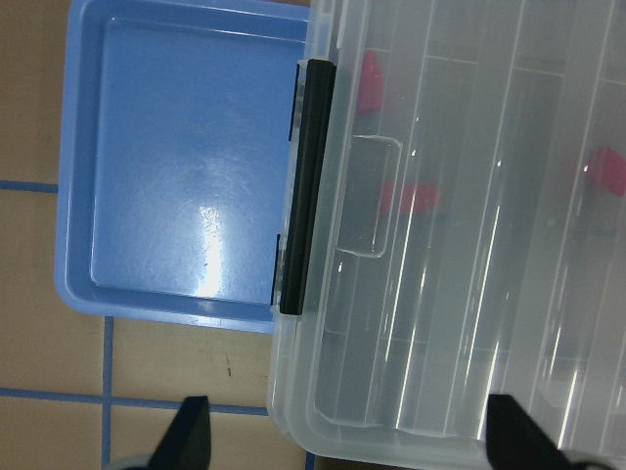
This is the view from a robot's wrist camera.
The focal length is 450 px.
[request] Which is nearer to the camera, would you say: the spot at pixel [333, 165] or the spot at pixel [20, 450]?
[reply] the spot at pixel [333, 165]
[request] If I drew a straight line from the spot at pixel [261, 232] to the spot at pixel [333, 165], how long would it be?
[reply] 8 inches
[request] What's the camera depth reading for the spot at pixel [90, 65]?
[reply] 18 inches
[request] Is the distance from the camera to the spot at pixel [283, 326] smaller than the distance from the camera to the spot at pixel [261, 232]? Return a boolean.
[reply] true
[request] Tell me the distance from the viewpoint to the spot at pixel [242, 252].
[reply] 20 inches
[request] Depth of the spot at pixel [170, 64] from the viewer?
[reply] 19 inches
